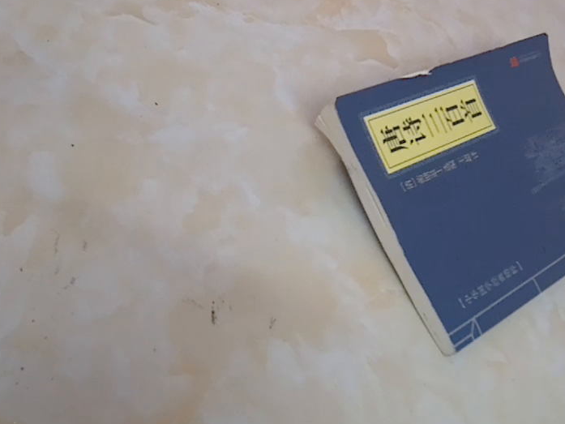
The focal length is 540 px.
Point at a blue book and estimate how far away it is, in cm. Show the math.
Position in the image: (494, 195)
Edges: (426, 72), (544, 288)
Size in pixels = √((544 − 426)² + (288 − 72)²) = 246 px
True size ≈ 12.7 cm
Depth = focal length × true size ÷ size in pixels = 540 × 12.7 ÷ 246 = 27.9 cm
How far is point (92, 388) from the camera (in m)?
0.21
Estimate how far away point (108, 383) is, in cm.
21.0
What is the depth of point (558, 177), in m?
0.33
